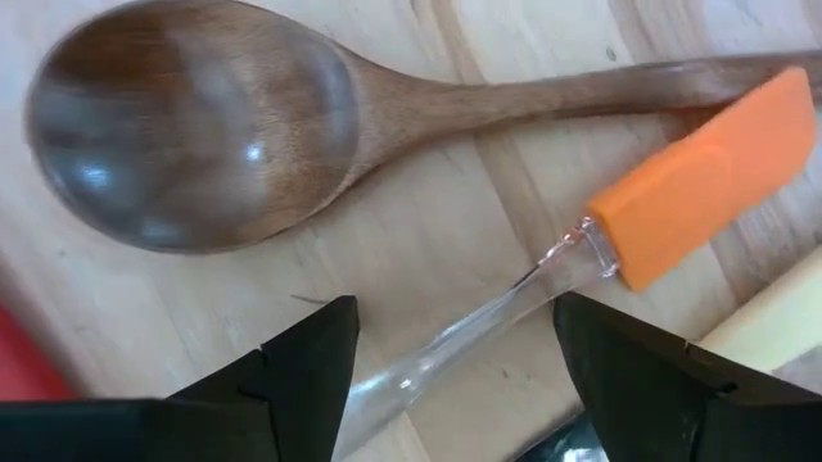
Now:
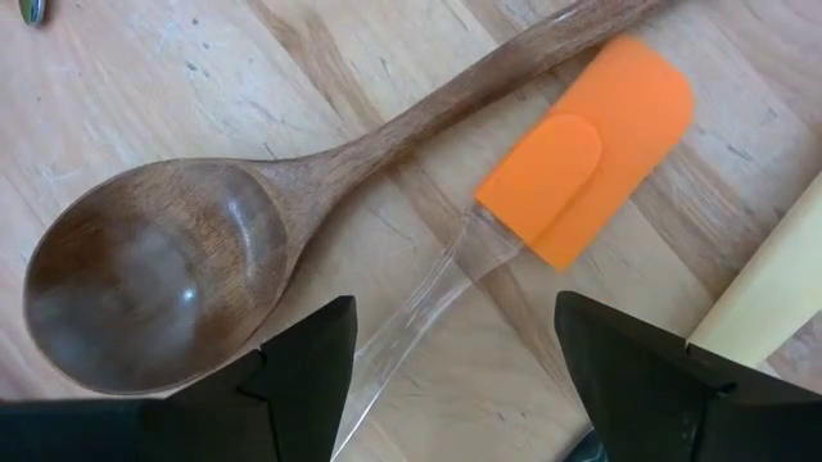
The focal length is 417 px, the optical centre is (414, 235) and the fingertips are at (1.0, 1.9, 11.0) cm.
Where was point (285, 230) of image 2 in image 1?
[358, 141]
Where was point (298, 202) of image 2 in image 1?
[385, 119]
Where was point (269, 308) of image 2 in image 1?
[307, 213]
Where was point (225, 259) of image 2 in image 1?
[273, 143]
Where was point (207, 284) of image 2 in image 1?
[242, 160]
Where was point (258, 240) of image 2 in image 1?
[321, 139]
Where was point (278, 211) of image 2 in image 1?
[358, 118]
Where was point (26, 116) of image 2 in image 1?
out of view
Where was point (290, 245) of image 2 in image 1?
[356, 160]
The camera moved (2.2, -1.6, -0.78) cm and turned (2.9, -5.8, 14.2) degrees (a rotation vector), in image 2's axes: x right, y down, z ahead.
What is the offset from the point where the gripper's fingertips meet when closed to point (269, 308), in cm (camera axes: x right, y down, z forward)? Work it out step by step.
In image 1: (307, 213)
Lens distortion: small
Without the rotation = (307, 213) rotated by (-2.9, 5.8, -14.2) degrees = (351, 255)
Disparity in x = 351 - 269 = 82 px
Pixels from centre = 351 - 414 = -63 px
Depth = (focal length * move right - pixels from centre * move ahead) / disparity = (417 * 2.2 - (-63) * (-0.78)) / 82 = (917.4 - 49.14) / 82 = 868.26 / 82 = 10.6 cm
Right of the camera = (x - centre x) * depth / focal length = (269 - 414) * 10.6 / 417 = -3.7 cm
Down from the camera = (y - centre y) * depth / focal length = (308 - 235) * 10.6 / 417 = 1.9 cm
Offset = (right, down, depth) - fingertips = (-3.7, 1.9, 10.6) - (1.0, 1.9, 11.0) = (-4.7, 0.0, -0.4) cm
Is that point where the fingertips would close? maybe
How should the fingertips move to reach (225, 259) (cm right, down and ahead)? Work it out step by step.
In image 1: (273, 143)
Lens distortion: small
Without the rotation = (273, 143) rotated by (-2.9, 5.8, -14.2) degrees = (304, 198)
Disparity in x = 304 - 225 = 79 px
Pixels from centre = 304 - 414 = -110 px
Depth = (focal length * move right - pixels from centre * move ahead) / disparity = (417 * 2.2 - (-110) * (-0.78)) / 79 = (917.4 - 85.8) / 79 = 831.6 / 79 = 10.5 cm
Right of the camera = (x - centre x) * depth / focal length = (225 - 414) * 10.5 / 417 = -4.8 cm
Down from the camera = (y - centre y) * depth / focal length = (259 - 235) * 10.5 / 417 = 0.6 cm
Offset = (right, down, depth) - fingertips = (-4.8, 0.6, 10.5) - (1.0, 1.9, 11.0) = (-5.8, -1.3, -0.5) cm
Is that point where the fingertips would close? no
